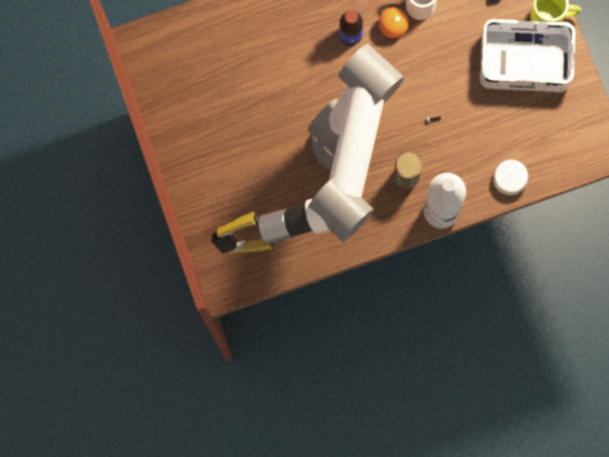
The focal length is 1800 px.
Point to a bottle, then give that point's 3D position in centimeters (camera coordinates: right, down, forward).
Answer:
(351,28), at (11.6, -49.2, 442.3)

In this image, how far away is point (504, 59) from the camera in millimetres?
4521

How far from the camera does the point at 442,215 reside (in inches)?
168.86

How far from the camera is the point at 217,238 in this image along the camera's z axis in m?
4.220

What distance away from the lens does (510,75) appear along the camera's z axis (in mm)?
4513

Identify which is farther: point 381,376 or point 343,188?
point 381,376

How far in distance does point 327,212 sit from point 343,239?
0.074 metres

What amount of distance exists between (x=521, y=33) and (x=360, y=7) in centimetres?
41.3

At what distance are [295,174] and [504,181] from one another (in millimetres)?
518

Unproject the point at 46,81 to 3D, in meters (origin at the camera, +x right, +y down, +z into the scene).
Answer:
(-0.777, -0.442, 5.409)

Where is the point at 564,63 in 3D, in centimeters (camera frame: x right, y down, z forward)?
(65.3, -41.4, 451.6)

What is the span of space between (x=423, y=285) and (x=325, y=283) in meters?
0.287

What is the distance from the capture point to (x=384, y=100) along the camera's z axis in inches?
164.34

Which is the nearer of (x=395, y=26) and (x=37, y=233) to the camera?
(x=395, y=26)

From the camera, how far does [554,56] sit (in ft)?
14.829

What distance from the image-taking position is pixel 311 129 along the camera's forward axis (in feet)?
14.183

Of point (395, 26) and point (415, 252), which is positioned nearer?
point (395, 26)

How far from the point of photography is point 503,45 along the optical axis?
14.856 feet
